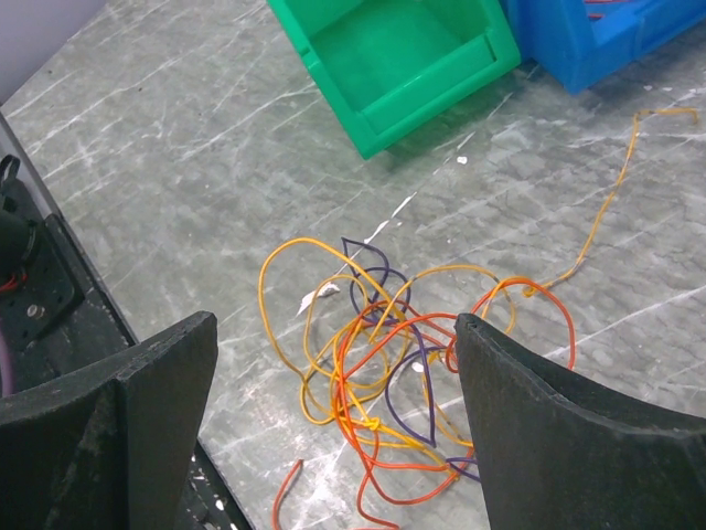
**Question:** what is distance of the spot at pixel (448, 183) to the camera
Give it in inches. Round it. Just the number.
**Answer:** 13

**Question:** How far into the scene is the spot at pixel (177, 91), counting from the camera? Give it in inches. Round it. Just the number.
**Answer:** 18

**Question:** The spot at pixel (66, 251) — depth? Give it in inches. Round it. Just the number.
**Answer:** 17

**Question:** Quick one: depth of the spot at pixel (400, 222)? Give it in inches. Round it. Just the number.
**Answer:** 13

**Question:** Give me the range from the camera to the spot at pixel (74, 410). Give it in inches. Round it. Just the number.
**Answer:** 3

